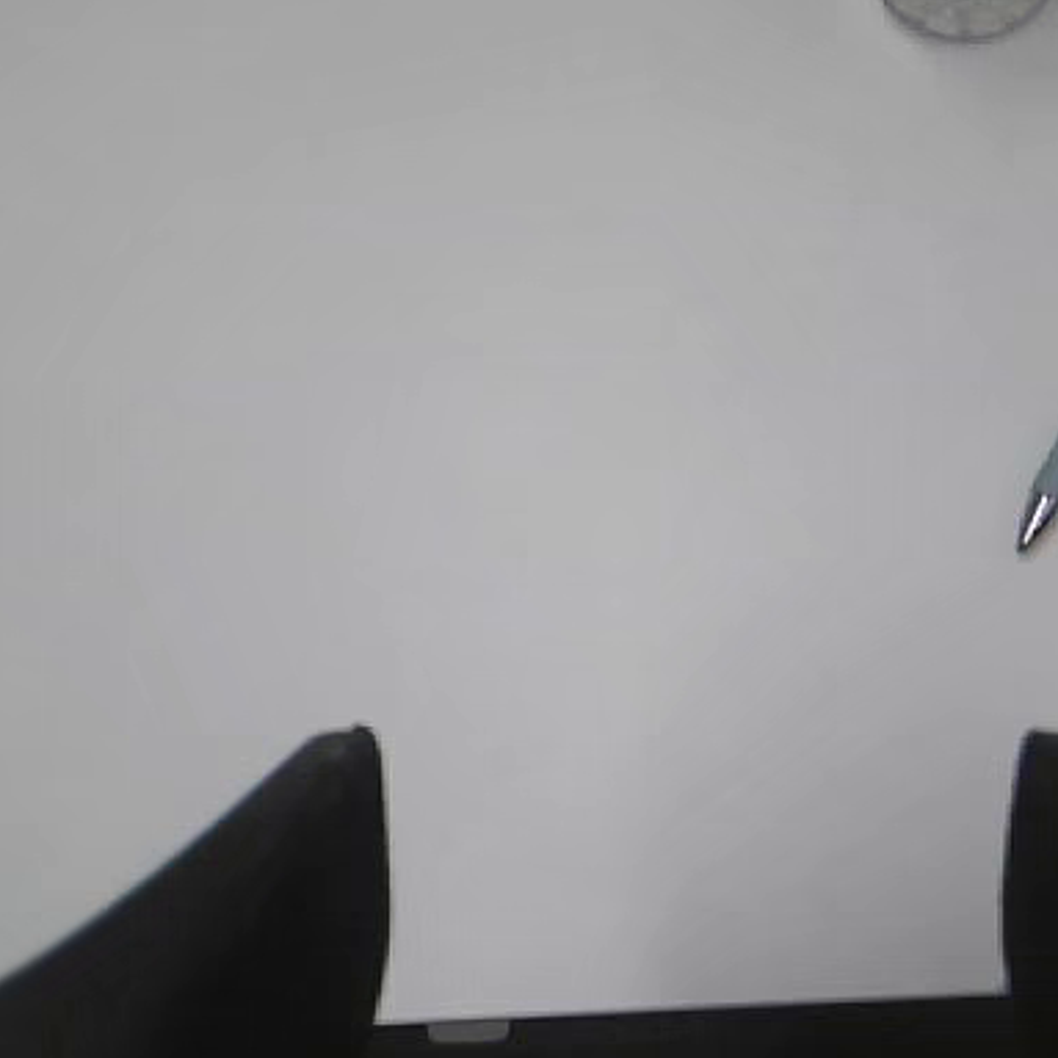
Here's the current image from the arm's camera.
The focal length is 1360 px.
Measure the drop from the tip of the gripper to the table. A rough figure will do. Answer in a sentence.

To bring its tips level with the table, the hand must descend 10 in.

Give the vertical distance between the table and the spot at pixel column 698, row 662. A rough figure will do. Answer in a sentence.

The spot at pixel column 698, row 662 is 0 in above the table.

